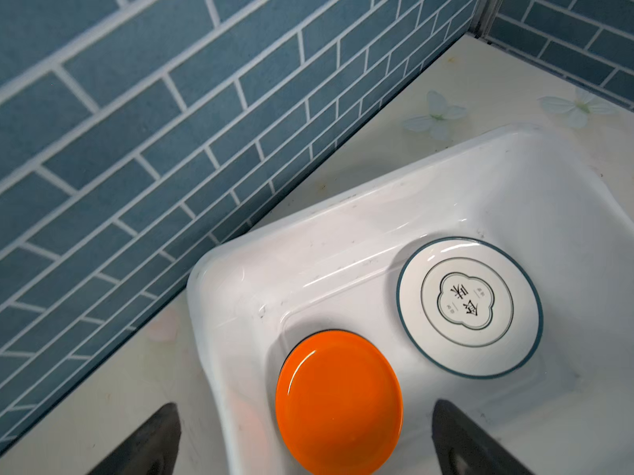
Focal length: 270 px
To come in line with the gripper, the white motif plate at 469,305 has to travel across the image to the left.
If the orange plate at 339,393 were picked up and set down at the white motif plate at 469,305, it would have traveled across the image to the right.
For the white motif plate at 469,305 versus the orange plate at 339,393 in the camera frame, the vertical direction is up.
